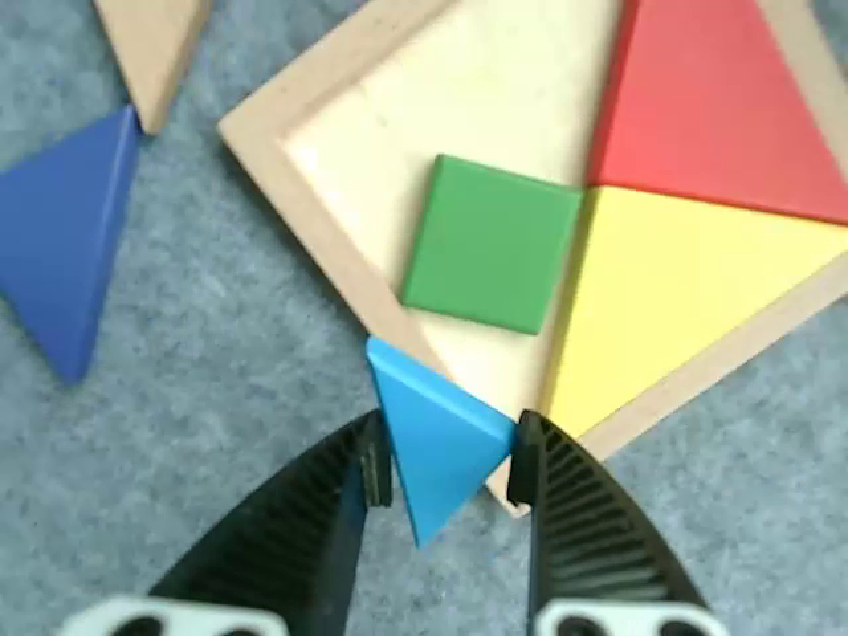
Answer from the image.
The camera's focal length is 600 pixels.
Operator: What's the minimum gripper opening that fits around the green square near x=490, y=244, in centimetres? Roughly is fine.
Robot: The true width of the green square near x=490, y=244 is 4 centimetres.
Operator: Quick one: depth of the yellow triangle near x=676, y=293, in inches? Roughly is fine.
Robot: In this image, the depth of the yellow triangle near x=676, y=293 is roughly 6 inches.
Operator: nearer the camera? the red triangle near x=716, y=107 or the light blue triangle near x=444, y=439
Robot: Weighing the red triangle near x=716, y=107 against the light blue triangle near x=444, y=439 for camera distance, the nearer is the light blue triangle.
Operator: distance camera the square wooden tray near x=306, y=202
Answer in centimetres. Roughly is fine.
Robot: Relative to the camera, the square wooden tray near x=306, y=202 sits at a depth of 14 centimetres.
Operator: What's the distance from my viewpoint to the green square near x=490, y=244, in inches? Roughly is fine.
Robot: The range from the camera to the green square near x=490, y=244 is 5 inches.
